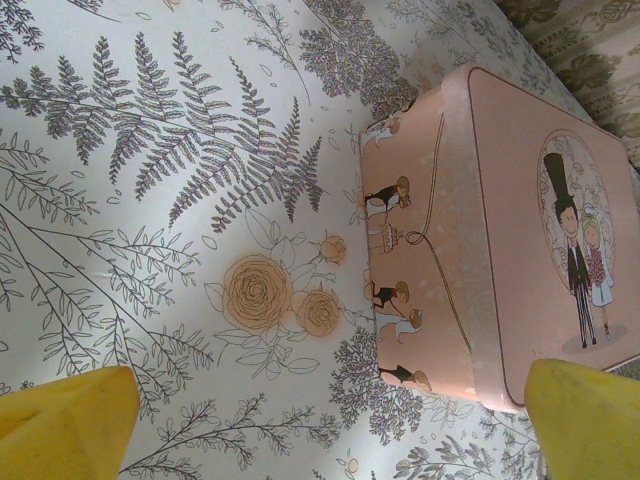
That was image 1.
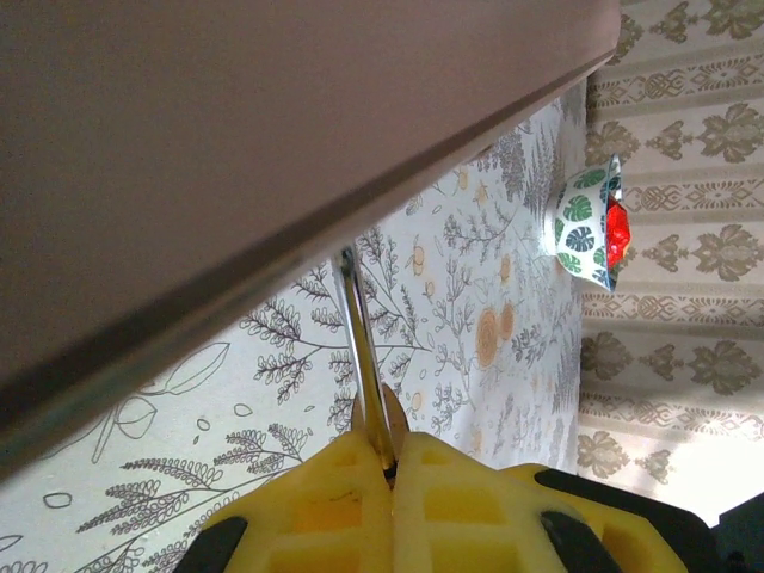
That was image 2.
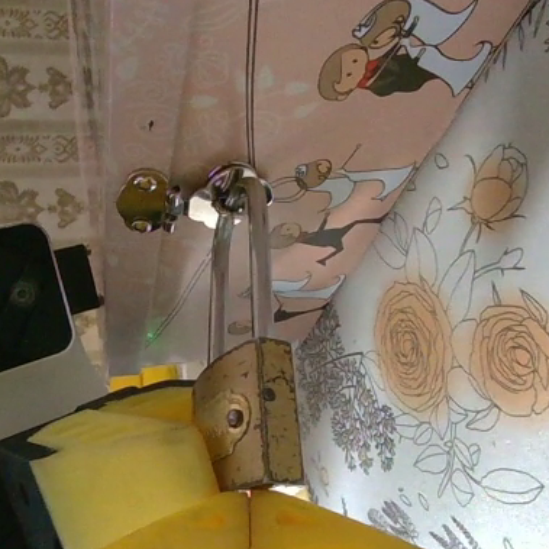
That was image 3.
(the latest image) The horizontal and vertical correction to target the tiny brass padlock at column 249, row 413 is 0.000 m to the right and 0.014 m up.
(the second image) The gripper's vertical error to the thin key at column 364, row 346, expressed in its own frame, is 0.027 m up.
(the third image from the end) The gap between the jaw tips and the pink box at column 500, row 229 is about 0.140 m.
